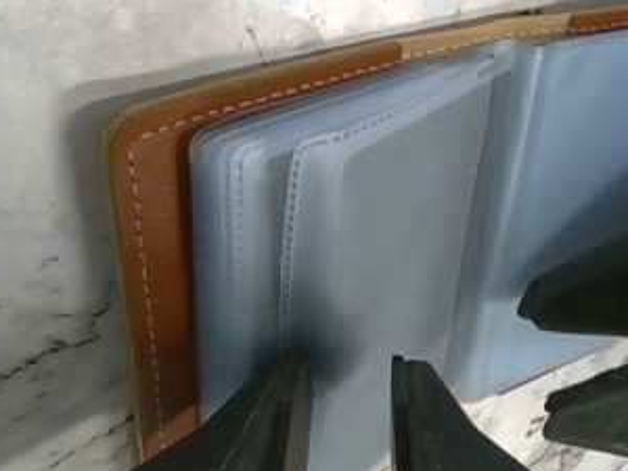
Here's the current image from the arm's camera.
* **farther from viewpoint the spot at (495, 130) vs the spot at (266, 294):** The spot at (495, 130)
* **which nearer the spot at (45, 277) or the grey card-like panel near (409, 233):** The spot at (45, 277)
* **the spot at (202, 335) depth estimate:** 5.5 in
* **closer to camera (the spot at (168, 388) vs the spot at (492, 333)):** The spot at (168, 388)
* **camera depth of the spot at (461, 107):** 6.0 in
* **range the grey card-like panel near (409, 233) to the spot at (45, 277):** 2.6 in
